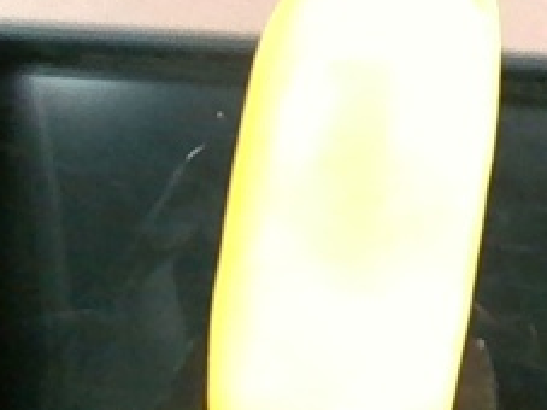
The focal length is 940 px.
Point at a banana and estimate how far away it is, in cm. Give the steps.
Position in the image: (355, 206)
Edge pixels: (223, 238), (477, 271)
Apparent size = √((477 − 223)² + (271 − 238)²) = 256 px
Real size ≈ 3.8 cm
Distance from the camera = focal length × real size / apparent size = 940 × 3.8 / 256 = 14.0 cm
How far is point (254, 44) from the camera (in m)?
0.26
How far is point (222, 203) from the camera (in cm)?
33.4
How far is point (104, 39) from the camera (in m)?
0.26
